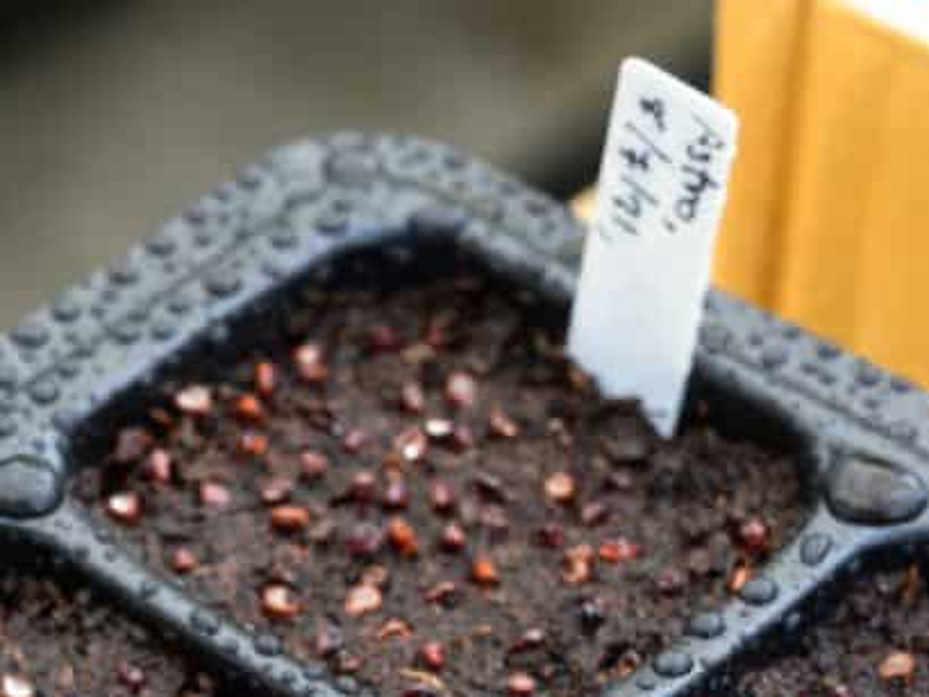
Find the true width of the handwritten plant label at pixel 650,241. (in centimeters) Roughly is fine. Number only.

2

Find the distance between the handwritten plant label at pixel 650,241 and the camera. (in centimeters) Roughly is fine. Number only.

75

